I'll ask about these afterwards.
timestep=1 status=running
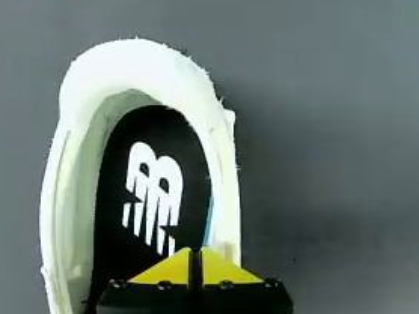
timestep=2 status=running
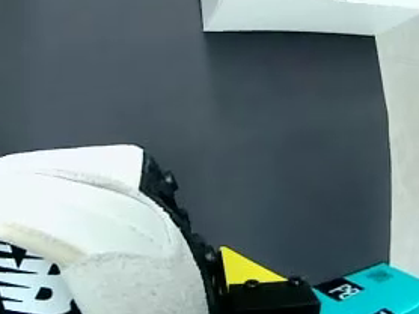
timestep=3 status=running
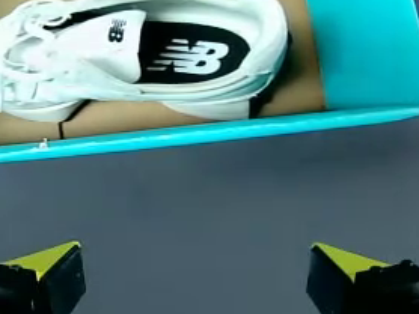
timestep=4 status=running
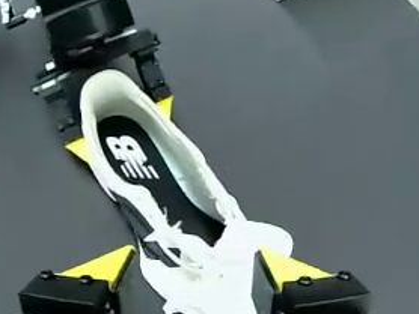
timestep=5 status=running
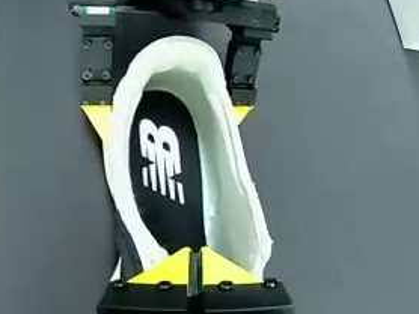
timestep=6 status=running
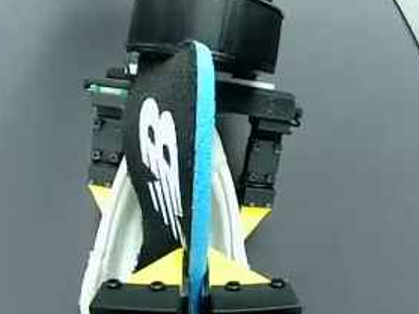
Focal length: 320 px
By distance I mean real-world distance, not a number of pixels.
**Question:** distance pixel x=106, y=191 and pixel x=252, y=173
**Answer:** 9.3cm

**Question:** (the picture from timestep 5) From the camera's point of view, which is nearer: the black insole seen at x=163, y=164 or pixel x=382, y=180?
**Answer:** the black insole seen at x=163, y=164

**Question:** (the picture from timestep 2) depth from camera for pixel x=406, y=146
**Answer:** 141.9cm

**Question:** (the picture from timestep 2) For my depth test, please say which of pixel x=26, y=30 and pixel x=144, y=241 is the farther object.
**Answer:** pixel x=26, y=30

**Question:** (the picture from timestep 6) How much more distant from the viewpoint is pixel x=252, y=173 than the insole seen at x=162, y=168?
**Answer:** 8.4cm

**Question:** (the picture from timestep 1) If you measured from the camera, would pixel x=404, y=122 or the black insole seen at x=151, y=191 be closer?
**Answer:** the black insole seen at x=151, y=191

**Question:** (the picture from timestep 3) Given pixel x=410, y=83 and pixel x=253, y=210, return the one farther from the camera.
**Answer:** pixel x=253, y=210

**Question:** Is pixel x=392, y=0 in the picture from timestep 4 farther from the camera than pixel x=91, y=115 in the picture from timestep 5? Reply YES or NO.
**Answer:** YES

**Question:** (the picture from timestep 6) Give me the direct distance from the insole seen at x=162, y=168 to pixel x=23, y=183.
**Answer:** 20.3cm

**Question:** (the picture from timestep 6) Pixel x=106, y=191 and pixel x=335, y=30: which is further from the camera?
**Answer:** pixel x=335, y=30

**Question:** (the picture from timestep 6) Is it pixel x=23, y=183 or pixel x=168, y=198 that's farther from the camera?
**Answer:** pixel x=23, y=183

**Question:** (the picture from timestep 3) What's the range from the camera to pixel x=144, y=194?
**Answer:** 29.1cm

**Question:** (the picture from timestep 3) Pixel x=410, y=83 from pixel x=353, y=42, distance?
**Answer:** 7.2cm

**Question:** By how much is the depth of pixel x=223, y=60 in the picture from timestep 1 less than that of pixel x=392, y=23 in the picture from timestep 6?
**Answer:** 17.2cm

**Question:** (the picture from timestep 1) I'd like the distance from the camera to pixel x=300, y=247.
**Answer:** 20.8cm

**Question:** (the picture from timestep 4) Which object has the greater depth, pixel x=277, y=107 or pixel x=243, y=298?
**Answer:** pixel x=277, y=107

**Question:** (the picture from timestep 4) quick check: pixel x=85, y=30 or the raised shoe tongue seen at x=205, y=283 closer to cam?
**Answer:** pixel x=85, y=30

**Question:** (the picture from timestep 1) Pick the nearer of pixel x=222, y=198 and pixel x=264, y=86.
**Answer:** pixel x=222, y=198

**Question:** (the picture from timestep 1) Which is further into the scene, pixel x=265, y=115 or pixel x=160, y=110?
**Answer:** pixel x=265, y=115

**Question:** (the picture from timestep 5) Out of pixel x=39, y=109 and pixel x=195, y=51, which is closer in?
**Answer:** pixel x=195, y=51

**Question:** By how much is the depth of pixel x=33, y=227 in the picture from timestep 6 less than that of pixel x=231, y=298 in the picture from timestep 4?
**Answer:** 3.6cm

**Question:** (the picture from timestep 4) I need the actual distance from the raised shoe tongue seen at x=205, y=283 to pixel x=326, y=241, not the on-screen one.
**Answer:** 15.6cm

